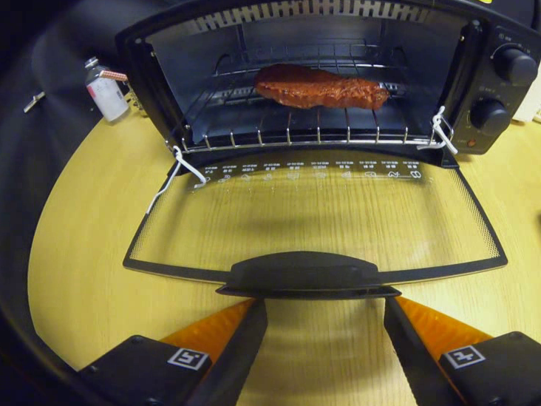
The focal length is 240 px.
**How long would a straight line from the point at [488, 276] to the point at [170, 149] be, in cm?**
32.4 cm

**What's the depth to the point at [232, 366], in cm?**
7.7 cm

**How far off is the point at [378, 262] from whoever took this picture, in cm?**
16.2 cm

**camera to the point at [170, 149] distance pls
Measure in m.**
0.230 m

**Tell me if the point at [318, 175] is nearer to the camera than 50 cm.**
yep

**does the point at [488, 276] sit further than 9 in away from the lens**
nope

